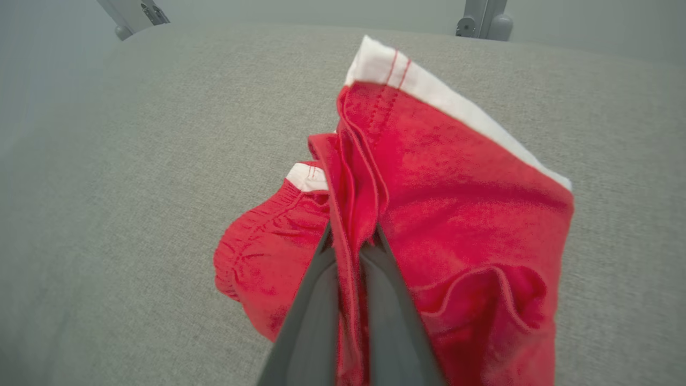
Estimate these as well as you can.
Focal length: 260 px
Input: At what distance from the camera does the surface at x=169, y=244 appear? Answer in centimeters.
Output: The camera is 20.9 cm from the surface at x=169, y=244.
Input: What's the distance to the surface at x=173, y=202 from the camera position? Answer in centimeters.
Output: Estimated at 22.7 cm.
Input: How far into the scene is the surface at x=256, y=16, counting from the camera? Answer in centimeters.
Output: It's roughly 65.8 cm from the lens.
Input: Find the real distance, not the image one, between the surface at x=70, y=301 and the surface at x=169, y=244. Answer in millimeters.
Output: Looks like 99 mm.
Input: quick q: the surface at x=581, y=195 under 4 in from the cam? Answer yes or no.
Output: no
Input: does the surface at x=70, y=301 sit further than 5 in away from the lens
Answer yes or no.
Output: yes
